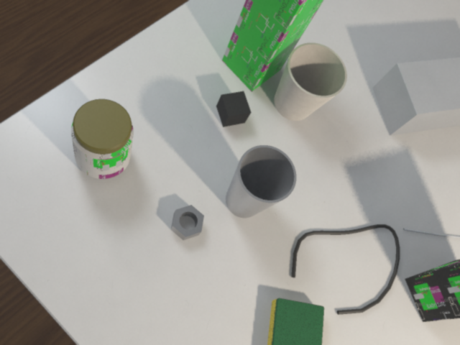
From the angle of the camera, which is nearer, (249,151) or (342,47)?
(249,151)

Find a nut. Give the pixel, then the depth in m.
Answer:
(194, 215), 0.647 m

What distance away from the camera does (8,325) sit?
1.25 metres

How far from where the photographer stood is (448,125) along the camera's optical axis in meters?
0.81

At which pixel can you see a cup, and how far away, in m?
(261,180), 0.667 m

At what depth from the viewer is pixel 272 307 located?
2.085 ft

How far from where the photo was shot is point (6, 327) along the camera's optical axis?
1252mm

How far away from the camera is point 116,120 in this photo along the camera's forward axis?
577 millimetres

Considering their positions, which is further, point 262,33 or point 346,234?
point 346,234

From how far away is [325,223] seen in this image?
705 mm

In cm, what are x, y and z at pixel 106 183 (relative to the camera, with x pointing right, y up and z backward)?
(-16.4, -1.5, -64.9)

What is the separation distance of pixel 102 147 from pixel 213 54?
0.912ft

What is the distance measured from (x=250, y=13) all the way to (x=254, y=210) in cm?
25.8

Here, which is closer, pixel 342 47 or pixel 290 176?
pixel 290 176

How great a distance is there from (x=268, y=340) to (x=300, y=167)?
250mm

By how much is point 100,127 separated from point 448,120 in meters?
0.54

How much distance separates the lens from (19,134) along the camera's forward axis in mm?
644

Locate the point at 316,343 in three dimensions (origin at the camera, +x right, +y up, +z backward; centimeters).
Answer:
(10.9, -21.6, -61.7)

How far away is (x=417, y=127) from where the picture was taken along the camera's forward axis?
30.65 inches
